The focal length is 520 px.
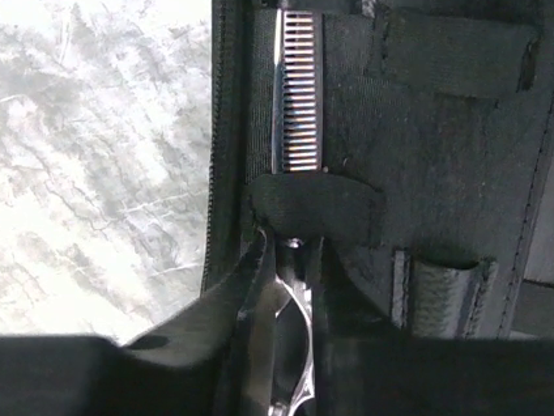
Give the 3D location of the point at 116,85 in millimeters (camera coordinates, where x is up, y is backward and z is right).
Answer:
(34, -146, -45)

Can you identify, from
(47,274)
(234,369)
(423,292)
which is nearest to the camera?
(234,369)

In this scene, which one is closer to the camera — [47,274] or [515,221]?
[515,221]

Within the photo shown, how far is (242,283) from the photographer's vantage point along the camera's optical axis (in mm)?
111

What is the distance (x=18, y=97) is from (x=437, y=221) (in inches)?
4.91

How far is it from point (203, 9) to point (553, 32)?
0.295ft

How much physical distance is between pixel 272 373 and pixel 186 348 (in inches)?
3.73

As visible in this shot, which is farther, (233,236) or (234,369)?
(233,236)

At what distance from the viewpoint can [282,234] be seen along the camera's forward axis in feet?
0.495

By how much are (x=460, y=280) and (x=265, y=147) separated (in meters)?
0.067

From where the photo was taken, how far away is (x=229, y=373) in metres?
0.091

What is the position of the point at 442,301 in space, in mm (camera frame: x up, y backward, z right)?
(-27, -148, 48)

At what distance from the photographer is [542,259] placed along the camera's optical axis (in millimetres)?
145

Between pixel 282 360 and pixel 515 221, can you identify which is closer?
pixel 515 221

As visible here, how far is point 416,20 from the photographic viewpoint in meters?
0.122

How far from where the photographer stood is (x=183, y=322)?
0.088 meters

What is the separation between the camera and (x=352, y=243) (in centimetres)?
15.1

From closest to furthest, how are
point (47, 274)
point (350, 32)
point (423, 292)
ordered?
point (350, 32) < point (423, 292) < point (47, 274)

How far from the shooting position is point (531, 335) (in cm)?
15.5

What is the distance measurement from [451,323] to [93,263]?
113 millimetres

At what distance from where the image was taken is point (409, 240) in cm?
14.8

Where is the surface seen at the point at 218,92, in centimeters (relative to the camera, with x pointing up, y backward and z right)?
(3.1, -13.8, -1.5)

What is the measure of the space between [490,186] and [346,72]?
51 millimetres
